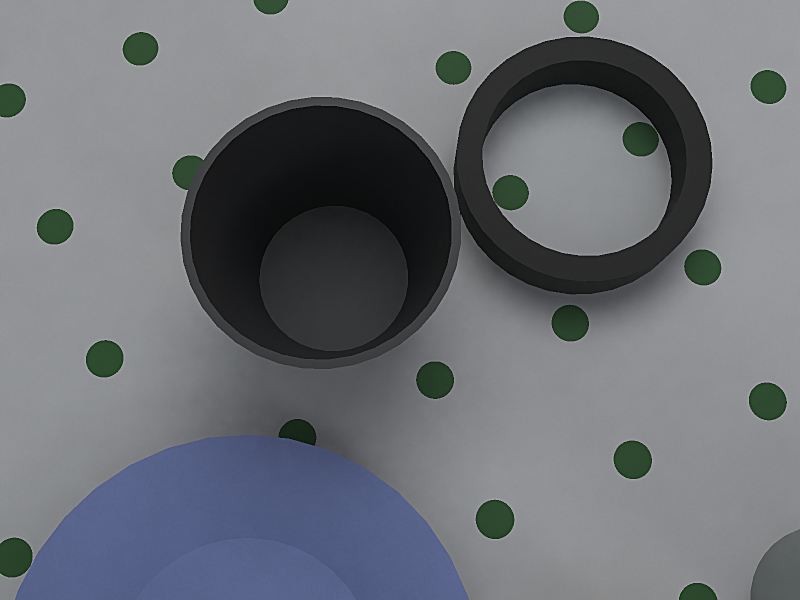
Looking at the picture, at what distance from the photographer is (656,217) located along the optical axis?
17.36 inches

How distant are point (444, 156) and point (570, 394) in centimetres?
10.5

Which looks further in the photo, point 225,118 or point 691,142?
point 225,118

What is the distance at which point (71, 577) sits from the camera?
40.2cm

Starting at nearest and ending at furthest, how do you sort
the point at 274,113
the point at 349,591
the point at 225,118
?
the point at 274,113 → the point at 349,591 → the point at 225,118

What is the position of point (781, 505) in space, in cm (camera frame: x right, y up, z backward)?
(14.2, -7.6, -42.0)

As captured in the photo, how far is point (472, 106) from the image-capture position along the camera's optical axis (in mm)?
424

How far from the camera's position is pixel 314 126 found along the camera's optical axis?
1.251ft

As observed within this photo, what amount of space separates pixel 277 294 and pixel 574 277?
11.2 centimetres

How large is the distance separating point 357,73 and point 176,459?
6.58 inches

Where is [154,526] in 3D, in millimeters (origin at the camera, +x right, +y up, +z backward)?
(-89, -82, -408)

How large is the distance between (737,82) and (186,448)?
25.8 centimetres

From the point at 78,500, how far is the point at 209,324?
8.1 centimetres

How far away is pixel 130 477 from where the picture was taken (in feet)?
1.334

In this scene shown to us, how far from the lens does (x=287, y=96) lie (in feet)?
1.478

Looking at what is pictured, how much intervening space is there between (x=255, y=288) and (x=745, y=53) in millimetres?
217

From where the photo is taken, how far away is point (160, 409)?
1.399 feet

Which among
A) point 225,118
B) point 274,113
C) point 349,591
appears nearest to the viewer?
point 274,113

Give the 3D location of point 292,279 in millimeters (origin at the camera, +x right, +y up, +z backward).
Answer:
(-41, 8, -432)

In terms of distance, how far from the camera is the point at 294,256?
1.423 feet

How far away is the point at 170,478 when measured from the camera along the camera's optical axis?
0.408 metres

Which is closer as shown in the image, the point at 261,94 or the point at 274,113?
the point at 274,113

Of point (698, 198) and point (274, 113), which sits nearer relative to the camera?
point (274, 113)
